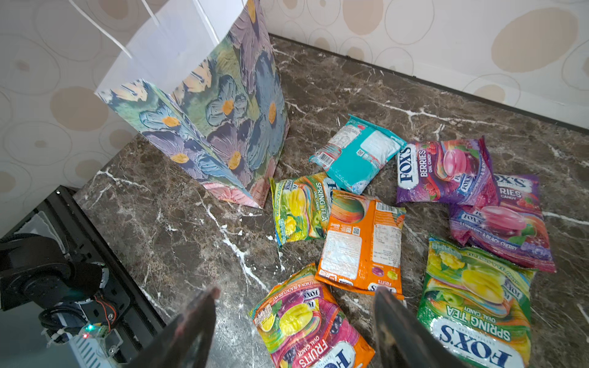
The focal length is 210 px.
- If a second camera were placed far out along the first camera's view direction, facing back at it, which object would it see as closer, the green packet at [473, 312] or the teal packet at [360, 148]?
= the teal packet
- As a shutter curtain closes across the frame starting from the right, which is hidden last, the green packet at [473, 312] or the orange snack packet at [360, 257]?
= the orange snack packet
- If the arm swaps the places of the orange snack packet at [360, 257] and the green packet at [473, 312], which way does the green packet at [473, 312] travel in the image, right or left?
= left
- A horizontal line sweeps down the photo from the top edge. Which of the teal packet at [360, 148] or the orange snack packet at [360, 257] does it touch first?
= the teal packet
